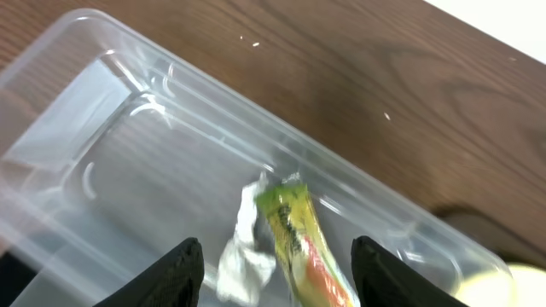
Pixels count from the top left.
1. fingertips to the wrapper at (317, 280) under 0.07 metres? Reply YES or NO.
NO.
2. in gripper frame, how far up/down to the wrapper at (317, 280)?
0.118 metres down.
